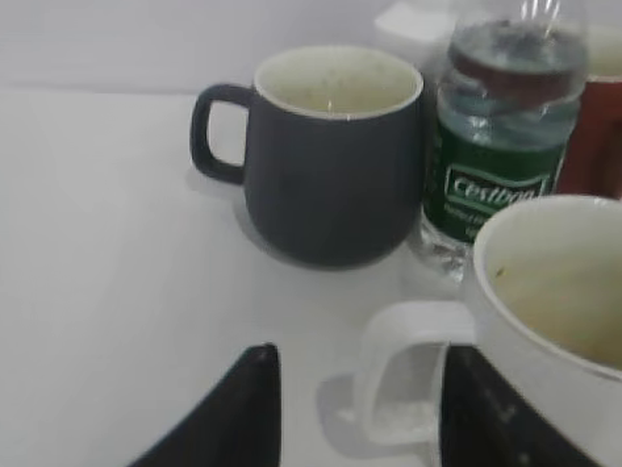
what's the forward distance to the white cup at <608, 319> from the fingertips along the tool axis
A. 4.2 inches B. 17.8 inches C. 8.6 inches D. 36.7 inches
A.
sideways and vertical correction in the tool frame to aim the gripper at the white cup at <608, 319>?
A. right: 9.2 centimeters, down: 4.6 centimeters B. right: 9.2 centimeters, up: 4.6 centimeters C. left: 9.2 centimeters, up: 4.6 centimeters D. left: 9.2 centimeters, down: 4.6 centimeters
A.
